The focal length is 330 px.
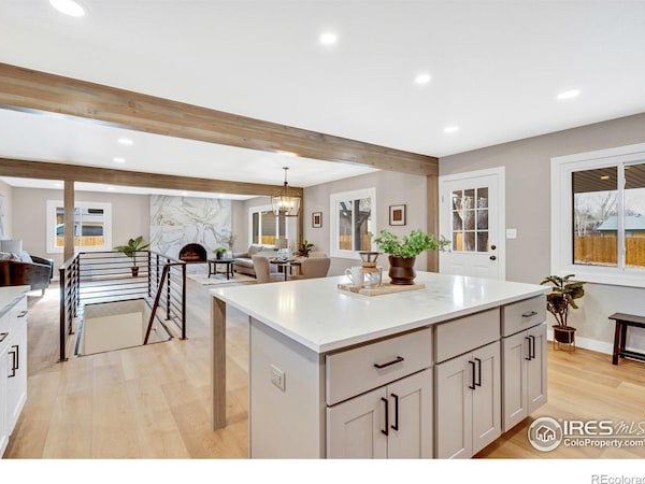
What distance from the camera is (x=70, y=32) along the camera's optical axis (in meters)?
1.88

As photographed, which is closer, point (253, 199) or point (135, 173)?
point (135, 173)

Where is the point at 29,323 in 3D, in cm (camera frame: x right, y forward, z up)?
(-385, 422, -107)

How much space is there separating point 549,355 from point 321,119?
3.32 meters

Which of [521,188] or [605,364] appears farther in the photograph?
[521,188]

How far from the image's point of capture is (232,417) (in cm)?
213

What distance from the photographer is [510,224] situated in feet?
13.4

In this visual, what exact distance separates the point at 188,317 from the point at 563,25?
4.80 m

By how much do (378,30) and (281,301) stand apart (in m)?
1.64

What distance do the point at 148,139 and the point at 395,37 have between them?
3.32 metres

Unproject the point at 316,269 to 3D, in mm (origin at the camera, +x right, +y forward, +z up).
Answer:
(-114, 6015, -505)

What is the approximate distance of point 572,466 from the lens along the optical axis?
501 mm

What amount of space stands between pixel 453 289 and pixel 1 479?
2.07m

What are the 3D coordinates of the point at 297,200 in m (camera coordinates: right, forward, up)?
(-0.49, 6.25, 0.79)

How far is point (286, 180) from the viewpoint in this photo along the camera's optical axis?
6697 millimetres

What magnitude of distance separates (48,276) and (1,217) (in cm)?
206

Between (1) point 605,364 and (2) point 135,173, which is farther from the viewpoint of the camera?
(2) point 135,173

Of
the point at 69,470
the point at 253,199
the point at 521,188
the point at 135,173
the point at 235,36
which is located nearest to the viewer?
the point at 69,470

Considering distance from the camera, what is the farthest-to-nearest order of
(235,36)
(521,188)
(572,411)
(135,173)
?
(135,173) > (521,188) > (572,411) > (235,36)

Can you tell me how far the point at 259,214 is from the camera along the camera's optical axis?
33.7 feet

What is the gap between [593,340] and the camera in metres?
3.46

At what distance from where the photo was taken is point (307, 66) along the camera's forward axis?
228 centimetres

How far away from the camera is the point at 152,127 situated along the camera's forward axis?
8.93 feet
